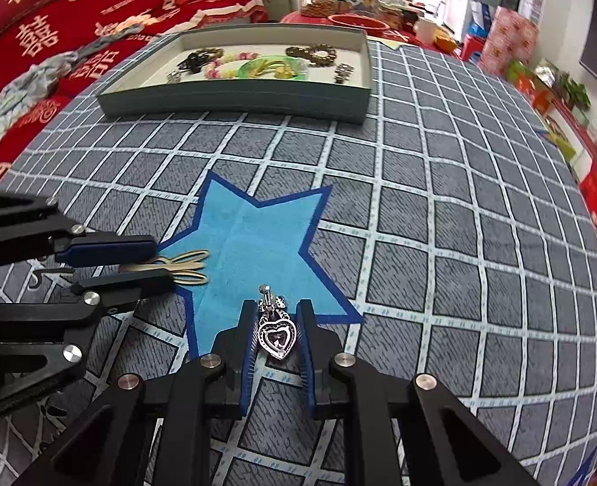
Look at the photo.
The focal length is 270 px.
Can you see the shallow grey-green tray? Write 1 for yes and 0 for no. 1
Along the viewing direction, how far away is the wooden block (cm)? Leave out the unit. can't see any wooden block
